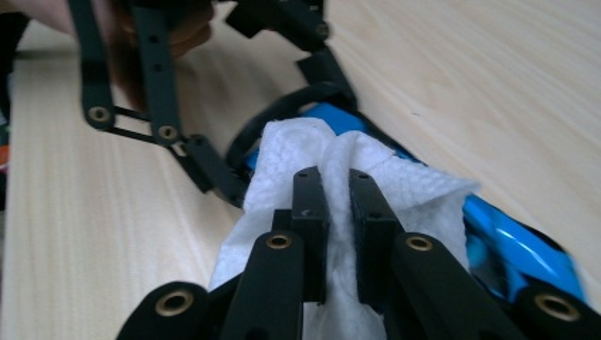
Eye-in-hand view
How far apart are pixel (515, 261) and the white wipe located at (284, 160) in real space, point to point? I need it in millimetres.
87 mm
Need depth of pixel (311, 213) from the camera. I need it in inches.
2.8 in
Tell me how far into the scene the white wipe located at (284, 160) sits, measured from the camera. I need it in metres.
0.090 m
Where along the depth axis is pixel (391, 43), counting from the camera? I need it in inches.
8.6 in
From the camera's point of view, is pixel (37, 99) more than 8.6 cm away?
yes
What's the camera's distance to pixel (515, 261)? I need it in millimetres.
105 mm
